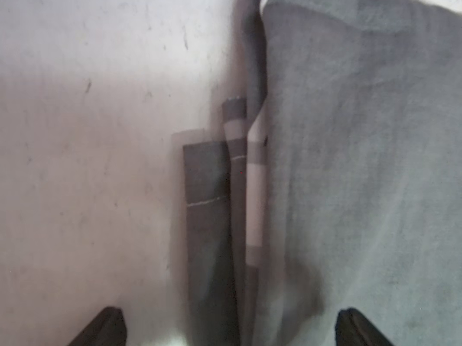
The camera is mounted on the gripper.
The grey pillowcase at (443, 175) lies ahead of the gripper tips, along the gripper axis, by 4 centimetres.
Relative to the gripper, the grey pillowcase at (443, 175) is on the right.
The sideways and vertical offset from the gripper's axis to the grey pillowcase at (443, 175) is 9 centimetres right and 3 centimetres up.
